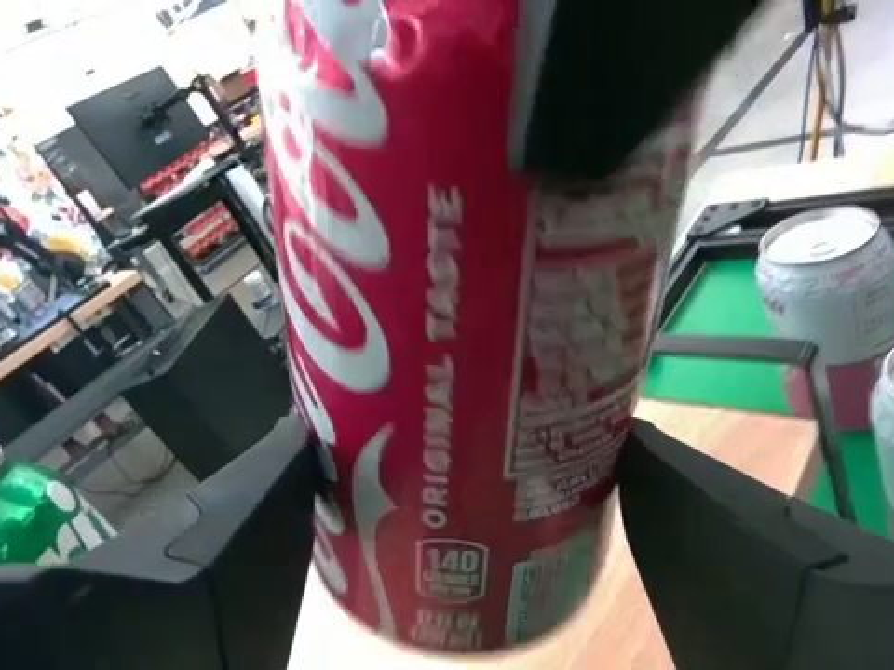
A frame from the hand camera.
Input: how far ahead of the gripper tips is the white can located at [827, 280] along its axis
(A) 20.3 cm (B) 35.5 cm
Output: A
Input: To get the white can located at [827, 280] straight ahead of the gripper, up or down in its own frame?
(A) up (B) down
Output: B
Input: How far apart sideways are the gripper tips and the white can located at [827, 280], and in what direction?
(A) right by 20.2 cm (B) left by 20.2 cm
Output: A
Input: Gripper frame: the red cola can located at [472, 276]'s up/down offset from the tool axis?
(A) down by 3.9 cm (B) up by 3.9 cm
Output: B
